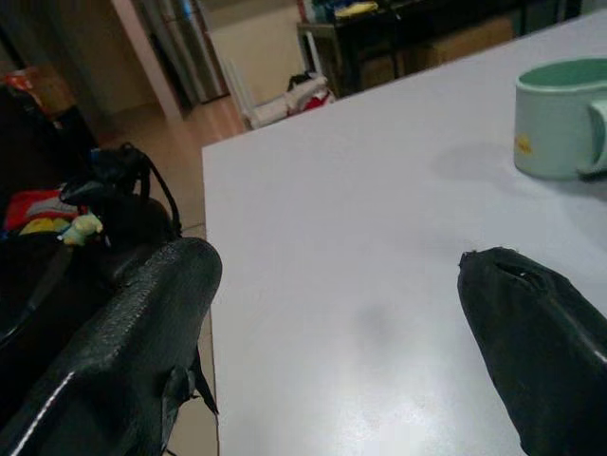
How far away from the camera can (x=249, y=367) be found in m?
0.254

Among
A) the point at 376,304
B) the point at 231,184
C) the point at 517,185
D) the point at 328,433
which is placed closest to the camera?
the point at 328,433

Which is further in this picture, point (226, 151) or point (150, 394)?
point (226, 151)

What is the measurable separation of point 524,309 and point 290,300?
0.230 m

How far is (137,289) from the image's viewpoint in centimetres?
7.1

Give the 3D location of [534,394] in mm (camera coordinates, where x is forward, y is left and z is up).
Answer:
(71, -42, -30)

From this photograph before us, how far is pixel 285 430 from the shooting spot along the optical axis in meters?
0.210

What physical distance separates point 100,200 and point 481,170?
1036 mm

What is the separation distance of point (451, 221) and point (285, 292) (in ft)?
0.485

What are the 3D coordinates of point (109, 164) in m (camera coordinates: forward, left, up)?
(1.146, 0.588, 0.192)

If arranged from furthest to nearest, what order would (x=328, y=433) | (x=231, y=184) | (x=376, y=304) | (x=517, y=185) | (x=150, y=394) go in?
(x=231, y=184)
(x=517, y=185)
(x=376, y=304)
(x=328, y=433)
(x=150, y=394)

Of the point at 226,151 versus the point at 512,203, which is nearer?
the point at 512,203

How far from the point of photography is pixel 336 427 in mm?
206

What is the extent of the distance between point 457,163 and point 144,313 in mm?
378

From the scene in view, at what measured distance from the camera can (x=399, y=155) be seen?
43.9 centimetres

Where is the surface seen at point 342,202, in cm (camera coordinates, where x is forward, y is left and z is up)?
(38.8, -3.6, 2.6)

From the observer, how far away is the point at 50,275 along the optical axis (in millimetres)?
976

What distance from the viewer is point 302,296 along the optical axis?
0.965ft

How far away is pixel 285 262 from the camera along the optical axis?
0.334 metres

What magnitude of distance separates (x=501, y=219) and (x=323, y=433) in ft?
0.686

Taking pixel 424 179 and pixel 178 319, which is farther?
pixel 424 179

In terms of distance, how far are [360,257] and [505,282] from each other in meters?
0.234

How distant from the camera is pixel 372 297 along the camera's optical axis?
0.899ft
